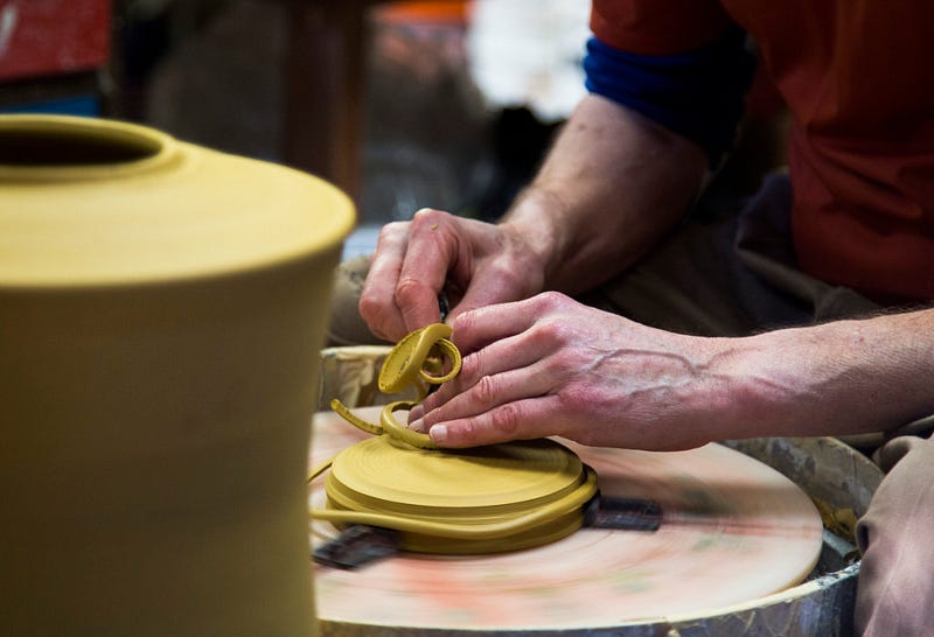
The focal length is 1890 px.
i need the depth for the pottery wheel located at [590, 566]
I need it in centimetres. about 96.8 centimetres
